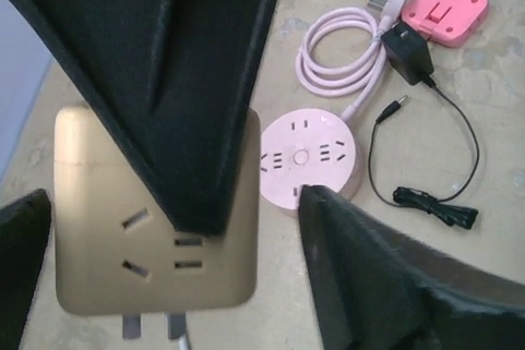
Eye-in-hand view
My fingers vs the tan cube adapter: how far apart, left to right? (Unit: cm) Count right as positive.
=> -1.0
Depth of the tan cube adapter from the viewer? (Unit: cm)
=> 12.2
